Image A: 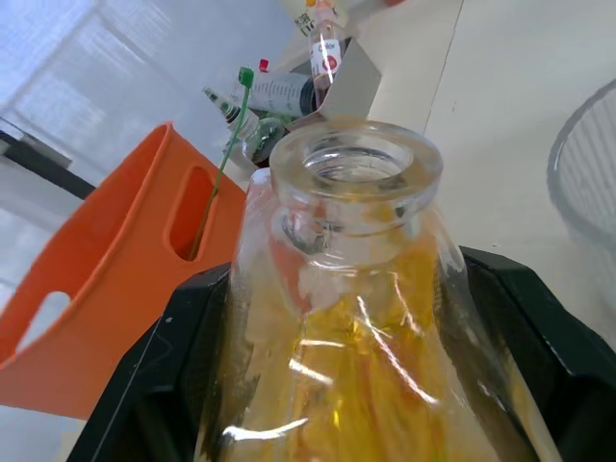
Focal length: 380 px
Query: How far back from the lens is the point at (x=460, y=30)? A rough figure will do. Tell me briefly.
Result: Maybe 35cm.
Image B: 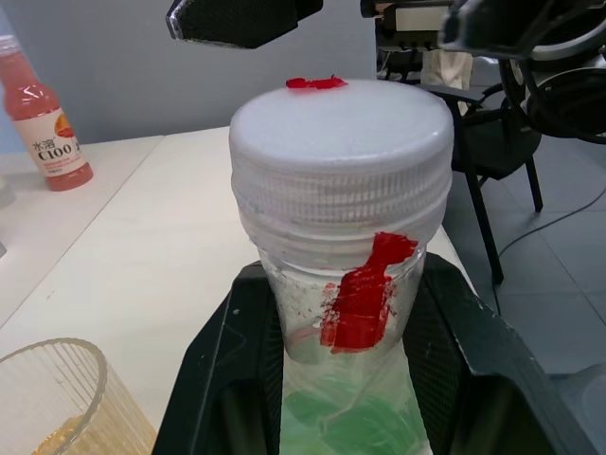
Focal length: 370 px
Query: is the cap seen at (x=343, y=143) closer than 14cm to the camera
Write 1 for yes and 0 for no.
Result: 1
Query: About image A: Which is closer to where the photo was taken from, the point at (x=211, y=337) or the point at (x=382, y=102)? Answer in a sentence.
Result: The point at (x=211, y=337) is closer to the camera.
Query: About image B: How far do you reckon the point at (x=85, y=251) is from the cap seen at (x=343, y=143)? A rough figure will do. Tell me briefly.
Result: About 41cm.
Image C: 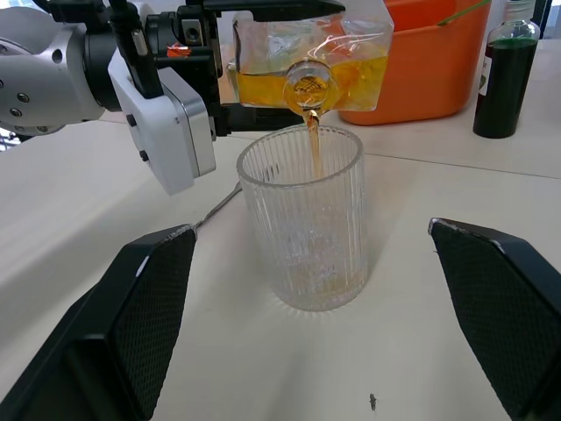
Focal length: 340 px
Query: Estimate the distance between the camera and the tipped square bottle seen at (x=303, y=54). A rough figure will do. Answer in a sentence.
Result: I'd estimate 18cm.
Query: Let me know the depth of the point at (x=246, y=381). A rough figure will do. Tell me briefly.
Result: 18cm from the camera.
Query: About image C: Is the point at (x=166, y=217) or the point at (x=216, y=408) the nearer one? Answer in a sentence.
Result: I'd say the point at (x=216, y=408).
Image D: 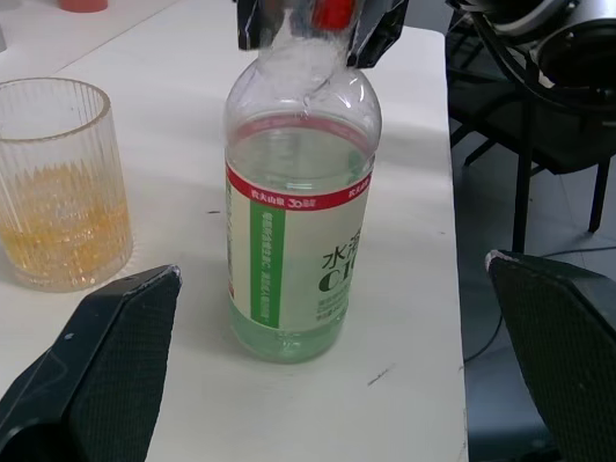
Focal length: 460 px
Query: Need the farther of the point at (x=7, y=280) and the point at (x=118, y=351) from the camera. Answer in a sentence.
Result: I'd go with the point at (x=7, y=280).
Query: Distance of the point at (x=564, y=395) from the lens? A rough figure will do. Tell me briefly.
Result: Approximately 8cm.
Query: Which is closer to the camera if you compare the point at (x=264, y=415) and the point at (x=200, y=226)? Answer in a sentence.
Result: That's the point at (x=264, y=415).
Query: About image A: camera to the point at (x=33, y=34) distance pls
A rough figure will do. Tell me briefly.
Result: 57cm, roughly.
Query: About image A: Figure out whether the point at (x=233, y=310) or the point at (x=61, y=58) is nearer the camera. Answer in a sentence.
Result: It looks like the point at (x=233, y=310) is nearer.
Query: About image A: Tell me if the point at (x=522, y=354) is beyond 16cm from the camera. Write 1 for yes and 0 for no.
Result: 0
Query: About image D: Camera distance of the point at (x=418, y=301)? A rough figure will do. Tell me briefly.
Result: Somewhere near 27cm.
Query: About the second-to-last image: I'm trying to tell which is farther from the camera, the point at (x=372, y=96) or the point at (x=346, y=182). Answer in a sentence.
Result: The point at (x=372, y=96) is the farther one.
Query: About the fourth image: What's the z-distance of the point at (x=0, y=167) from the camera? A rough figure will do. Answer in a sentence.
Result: I'd estimate 19cm.
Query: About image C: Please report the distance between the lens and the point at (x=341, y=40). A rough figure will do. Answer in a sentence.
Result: It's roughly 18cm from the lens.
